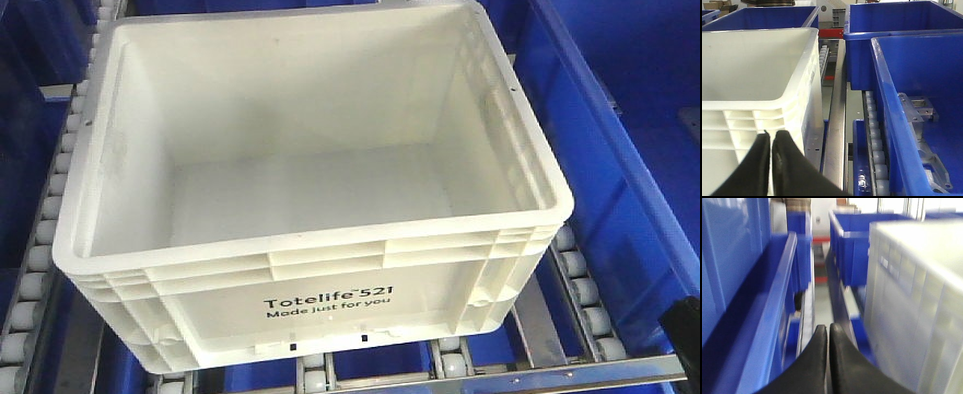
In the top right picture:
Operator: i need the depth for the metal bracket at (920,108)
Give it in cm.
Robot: About 53.2 centimeters
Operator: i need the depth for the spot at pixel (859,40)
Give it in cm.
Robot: About 59.3 centimeters
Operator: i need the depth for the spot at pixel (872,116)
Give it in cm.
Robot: About 56.8 centimeters
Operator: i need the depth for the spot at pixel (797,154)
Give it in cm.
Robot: About 9.3 centimeters
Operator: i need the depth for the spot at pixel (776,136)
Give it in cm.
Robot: About 11.0 centimeters
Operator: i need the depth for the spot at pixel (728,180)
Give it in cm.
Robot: About 7.6 centimeters
